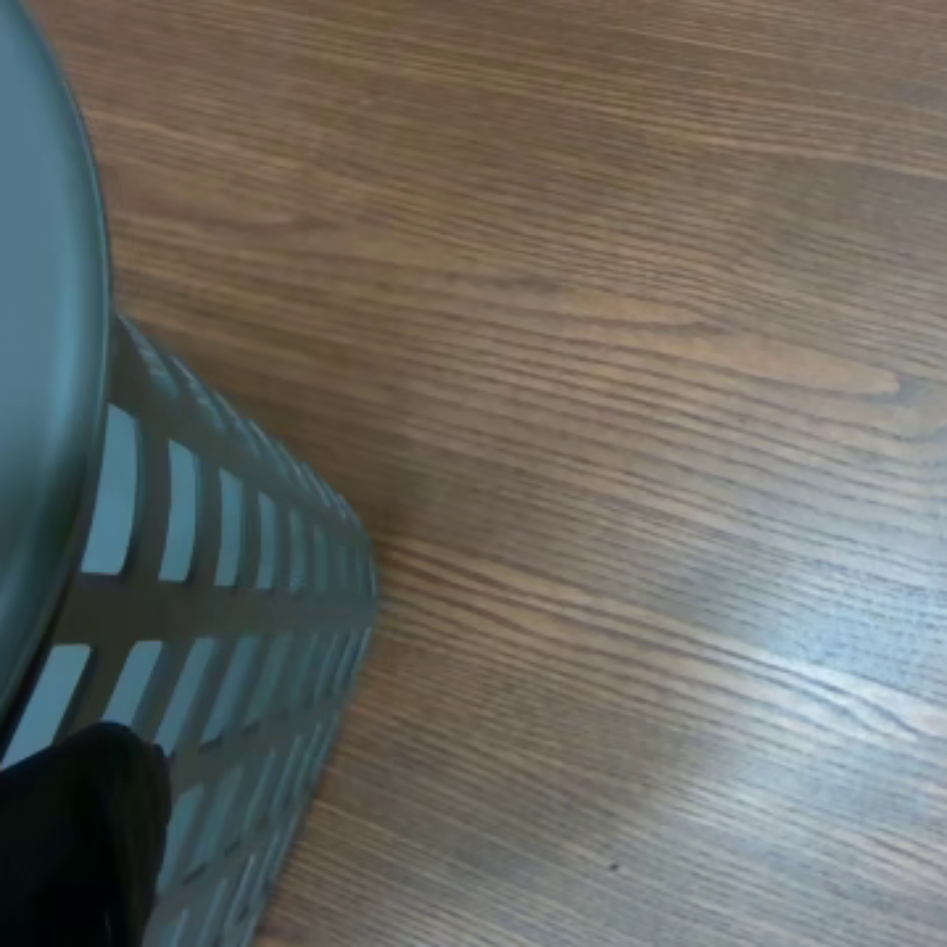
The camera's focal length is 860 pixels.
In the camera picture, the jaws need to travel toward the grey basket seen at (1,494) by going up.
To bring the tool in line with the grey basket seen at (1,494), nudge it left.
